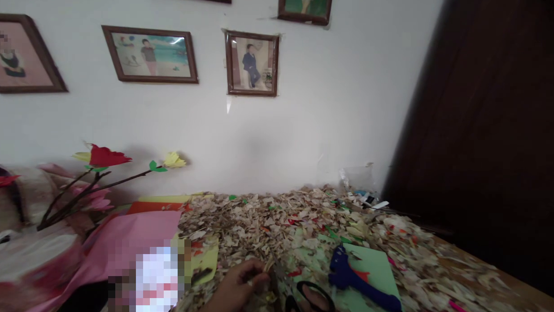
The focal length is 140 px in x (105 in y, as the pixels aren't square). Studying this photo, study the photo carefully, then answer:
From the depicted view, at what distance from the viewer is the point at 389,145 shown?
681 millimetres

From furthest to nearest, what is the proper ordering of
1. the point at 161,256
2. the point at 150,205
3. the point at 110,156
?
1. the point at 150,205
2. the point at 161,256
3. the point at 110,156

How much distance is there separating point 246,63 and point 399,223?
0.788 metres

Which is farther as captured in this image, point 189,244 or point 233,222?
point 233,222

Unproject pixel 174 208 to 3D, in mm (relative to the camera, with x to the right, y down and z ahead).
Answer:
(-356, 240, 444)

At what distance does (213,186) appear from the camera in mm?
517

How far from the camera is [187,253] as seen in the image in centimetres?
28.4

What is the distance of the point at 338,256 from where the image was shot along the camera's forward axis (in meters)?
0.340

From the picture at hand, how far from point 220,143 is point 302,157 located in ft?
1.052

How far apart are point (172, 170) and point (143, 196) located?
16.4 centimetres

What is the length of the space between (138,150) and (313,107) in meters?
0.615

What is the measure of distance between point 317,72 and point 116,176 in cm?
79.2

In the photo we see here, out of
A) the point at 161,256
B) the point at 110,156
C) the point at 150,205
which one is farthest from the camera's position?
the point at 150,205

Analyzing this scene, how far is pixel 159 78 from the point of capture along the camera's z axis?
0.358m

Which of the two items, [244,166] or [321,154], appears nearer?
[244,166]

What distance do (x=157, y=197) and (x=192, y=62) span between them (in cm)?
58.9

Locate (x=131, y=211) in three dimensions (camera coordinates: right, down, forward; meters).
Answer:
(-0.495, 0.250, 0.417)

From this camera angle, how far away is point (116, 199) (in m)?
0.423

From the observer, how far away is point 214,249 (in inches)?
13.31

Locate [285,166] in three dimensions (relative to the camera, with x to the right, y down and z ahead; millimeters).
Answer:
(31, 58, 572)

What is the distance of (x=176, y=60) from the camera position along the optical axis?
1.163ft

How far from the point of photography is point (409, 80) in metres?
0.594

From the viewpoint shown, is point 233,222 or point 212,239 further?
point 233,222
